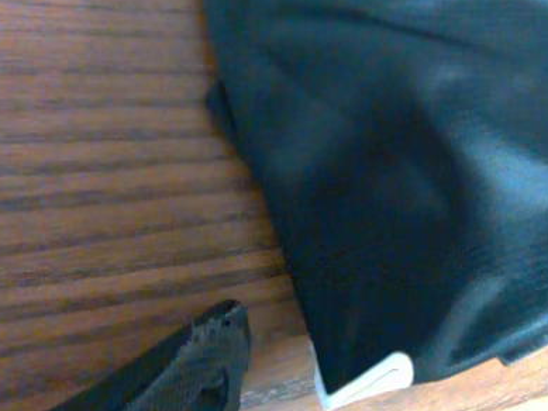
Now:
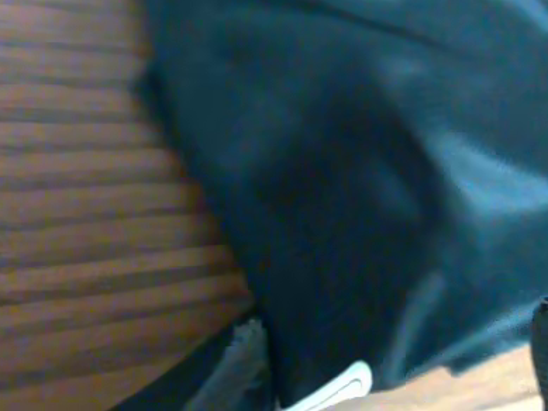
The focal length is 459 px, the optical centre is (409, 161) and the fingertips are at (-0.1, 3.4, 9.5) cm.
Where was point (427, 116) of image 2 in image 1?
[463, 117]
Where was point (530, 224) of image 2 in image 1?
out of view
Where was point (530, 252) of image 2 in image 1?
out of view
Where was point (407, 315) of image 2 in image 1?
[449, 310]
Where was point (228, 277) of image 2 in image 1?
[283, 277]
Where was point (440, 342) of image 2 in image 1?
[493, 333]
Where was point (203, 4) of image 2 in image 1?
[259, 20]
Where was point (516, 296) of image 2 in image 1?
out of view
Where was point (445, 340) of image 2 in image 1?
[498, 331]
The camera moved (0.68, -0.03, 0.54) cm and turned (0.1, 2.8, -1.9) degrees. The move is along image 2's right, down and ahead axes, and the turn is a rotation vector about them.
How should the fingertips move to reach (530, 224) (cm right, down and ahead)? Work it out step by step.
Match in image 1: out of view, so can't triangulate
Depth by eye ≈ 13.7 cm
Right of the camera = (x - centre x) · depth / focal length = (530 - 409) · 13.7 / 459 = 3.6 cm
Down from the camera = (y - centre y) · depth / focal length = (224 - 161) · 13.7 / 459 = 1.9 cm
From the fingertips = (right, down, depth) - fingertips = (3.6, 1.9, 13.7) - (-0.1, 3.4, 9.5) = (3.7, -1.5, 4.2) cm
Between the fingers? no
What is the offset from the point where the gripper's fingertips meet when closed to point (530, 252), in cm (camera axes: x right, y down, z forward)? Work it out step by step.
Match in image 1: out of view, so can't triangulate
Depth by eye ≈ 13.5 cm
Right of the camera = (x - centre x) · depth / focal length = (530 - 409) · 13.5 / 459 = 3.6 cm
Down from the camera = (y - centre y) · depth / focal length = (252 - 161) · 13.5 / 459 = 2.7 cm
From the fingertips = (right, down, depth) - fingertips = (3.6, 2.7, 13.5) - (-0.1, 3.4, 9.5) = (3.7, -0.7, 4.0) cm
Between the fingers? no
